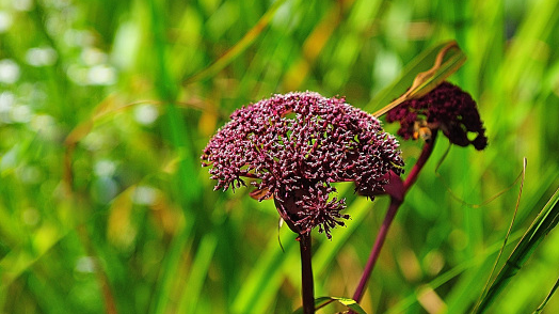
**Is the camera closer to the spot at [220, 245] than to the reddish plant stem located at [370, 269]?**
nope

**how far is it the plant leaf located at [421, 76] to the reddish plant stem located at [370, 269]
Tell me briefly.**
roughly 10.3 centimetres

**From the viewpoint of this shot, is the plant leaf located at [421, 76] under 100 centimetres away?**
yep

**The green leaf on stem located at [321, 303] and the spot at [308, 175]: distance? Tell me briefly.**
About 9.6 centimetres.

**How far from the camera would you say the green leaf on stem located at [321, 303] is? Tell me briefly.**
Roughly 59.0 centimetres.

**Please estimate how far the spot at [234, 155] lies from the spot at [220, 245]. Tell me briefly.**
Around 31.1 centimetres, point to point.

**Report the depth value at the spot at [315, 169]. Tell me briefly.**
52.1 centimetres.

